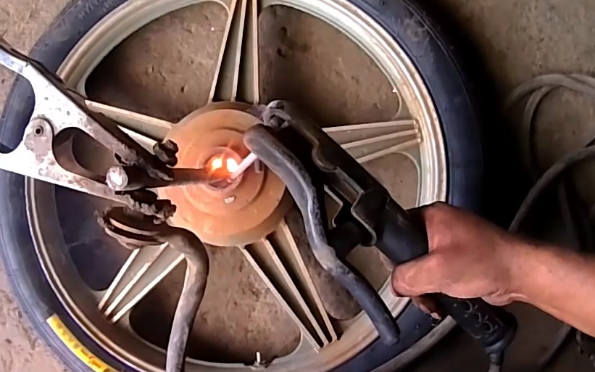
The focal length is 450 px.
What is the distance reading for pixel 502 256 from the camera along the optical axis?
307 millimetres

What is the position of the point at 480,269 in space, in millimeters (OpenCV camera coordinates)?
(137, 60, 308)

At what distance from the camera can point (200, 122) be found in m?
0.455

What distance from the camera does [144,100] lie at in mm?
527

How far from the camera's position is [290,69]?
1.753 feet

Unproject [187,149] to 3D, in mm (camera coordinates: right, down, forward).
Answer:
(-112, -38, 444)

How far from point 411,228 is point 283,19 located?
0.330 metres

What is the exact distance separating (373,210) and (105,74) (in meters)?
0.400

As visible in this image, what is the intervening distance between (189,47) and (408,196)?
0.324 m

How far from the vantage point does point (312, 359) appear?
459mm

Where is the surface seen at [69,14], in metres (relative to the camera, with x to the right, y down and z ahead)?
(-0.268, -0.210, 0.457)

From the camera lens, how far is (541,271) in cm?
29.0

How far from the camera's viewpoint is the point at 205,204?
1.455ft

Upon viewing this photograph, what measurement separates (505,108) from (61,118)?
506mm

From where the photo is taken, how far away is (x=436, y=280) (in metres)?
0.312

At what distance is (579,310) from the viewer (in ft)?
0.903
